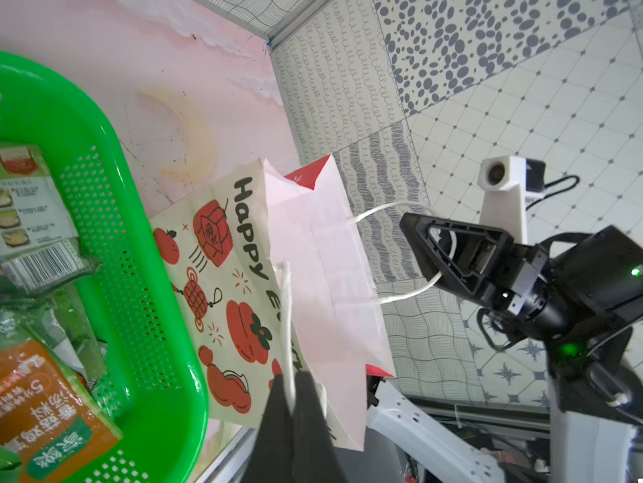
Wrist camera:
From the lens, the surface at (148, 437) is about 0.26 m away.
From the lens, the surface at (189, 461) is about 0.24 m away.
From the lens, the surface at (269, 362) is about 0.22 m away.
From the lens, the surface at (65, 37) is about 0.30 m away.
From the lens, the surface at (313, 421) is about 0.07 m away.
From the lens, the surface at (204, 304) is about 0.25 m away.
